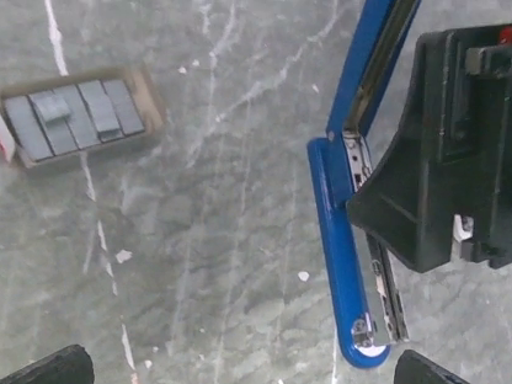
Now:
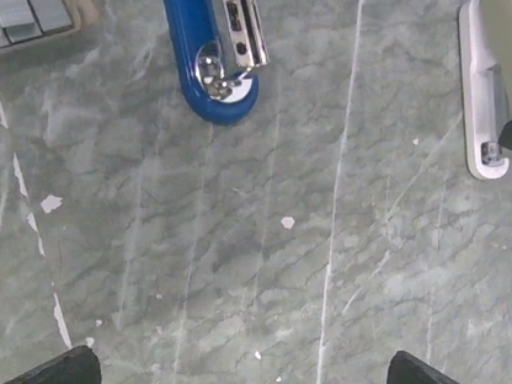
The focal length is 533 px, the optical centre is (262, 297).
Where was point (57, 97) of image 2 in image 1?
[131, 180]
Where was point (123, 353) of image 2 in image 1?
[173, 375]
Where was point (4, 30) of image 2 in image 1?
[98, 133]
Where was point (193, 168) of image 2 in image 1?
[229, 232]
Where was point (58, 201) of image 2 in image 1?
[128, 254]
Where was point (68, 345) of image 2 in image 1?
[130, 364]
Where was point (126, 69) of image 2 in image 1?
[180, 160]
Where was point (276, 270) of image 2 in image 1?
[295, 313]
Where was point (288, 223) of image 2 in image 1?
[304, 276]
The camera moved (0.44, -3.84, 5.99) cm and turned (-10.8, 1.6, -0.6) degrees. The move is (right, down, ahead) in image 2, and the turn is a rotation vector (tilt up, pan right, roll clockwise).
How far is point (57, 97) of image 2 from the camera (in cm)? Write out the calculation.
Same point in image 1: (131, 180)
Lens distortion: small
Corrected for the turn = (131, 180) rotated by (10.8, -1.6, 0.6) degrees = (108, 66)
Parallax in x = 108 - 57 = 51 px
Pixels from centre = 108 - 262 = -154 px
Depth = (focal length * move right - pixels from centre * move ahead) / parallax = (533 * 0.44 - (-154) * 5.99) / 51 = (234.52 - (-922.46)) / 51 = 1156.98 / 51 = 22.7 cm
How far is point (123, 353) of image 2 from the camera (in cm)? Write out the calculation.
Same point in image 1: (173, 375)
Lens distortion: small
Corrected for the turn = (173, 375) rotated by (10.8, -1.6, 0.6) degrees = (158, 273)
Parallax in y = 273 - 353 = -80 px
Pixels from centre = 273 - 297 = -24 px
Depth = (focal length * move down - pixels from centre * move ahead) / parallax = (533 * (-3.84) - (-24) * 5.99) / (-80) = (-2046.72 - (-143.76)) / (-80) = -1902.96 / (-80) = 23.8 cm
